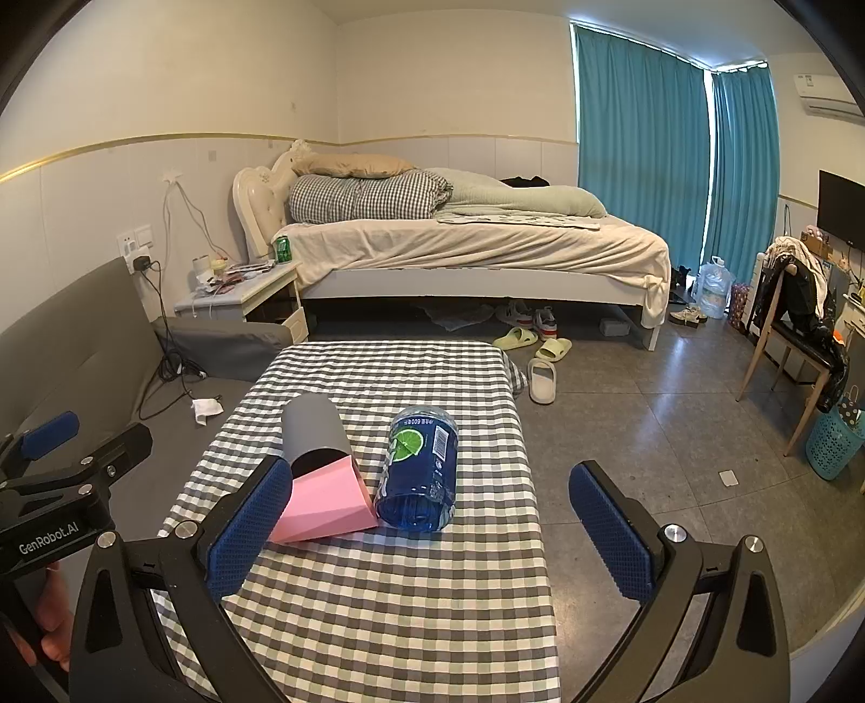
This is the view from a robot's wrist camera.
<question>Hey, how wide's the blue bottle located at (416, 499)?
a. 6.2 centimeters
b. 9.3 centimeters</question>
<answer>a. 6.2 centimeters</answer>
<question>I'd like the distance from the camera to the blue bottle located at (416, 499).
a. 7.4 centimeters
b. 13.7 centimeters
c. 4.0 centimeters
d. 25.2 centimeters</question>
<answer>d. 25.2 centimeters</answer>
